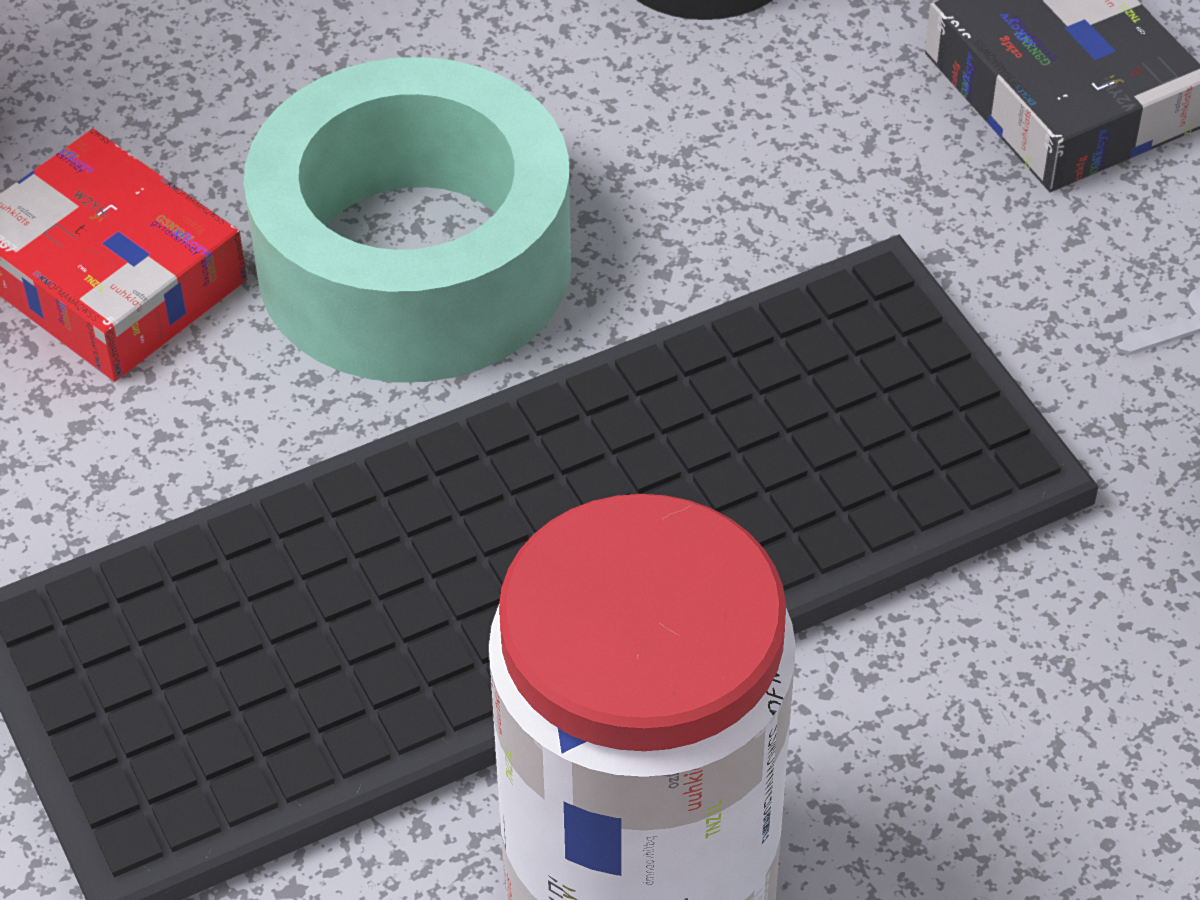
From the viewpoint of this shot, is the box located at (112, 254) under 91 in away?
yes
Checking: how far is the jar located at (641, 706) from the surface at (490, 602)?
7.5 in
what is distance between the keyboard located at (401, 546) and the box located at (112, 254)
6.4 in
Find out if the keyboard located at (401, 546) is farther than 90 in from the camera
no
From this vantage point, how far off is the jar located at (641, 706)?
29.2 in
